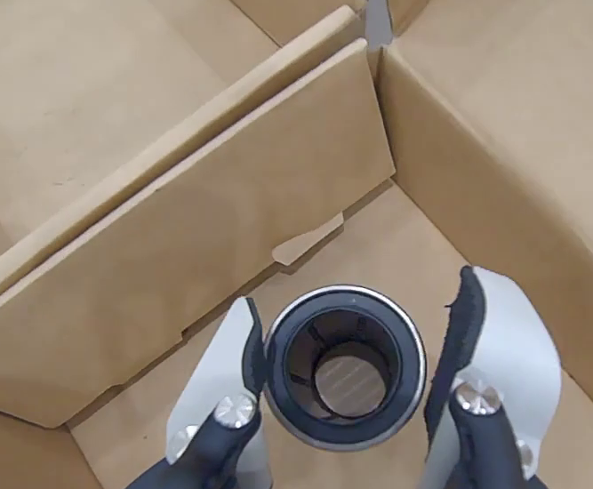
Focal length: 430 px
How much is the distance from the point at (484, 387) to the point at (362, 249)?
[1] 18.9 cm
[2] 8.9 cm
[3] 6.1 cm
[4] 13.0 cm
4

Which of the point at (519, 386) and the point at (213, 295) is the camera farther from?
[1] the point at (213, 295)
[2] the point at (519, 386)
1

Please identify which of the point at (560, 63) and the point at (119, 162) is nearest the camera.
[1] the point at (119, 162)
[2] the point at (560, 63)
2

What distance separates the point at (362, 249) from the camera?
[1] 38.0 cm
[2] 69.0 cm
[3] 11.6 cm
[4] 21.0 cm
4

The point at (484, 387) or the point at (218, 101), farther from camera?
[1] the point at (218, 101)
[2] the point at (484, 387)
1

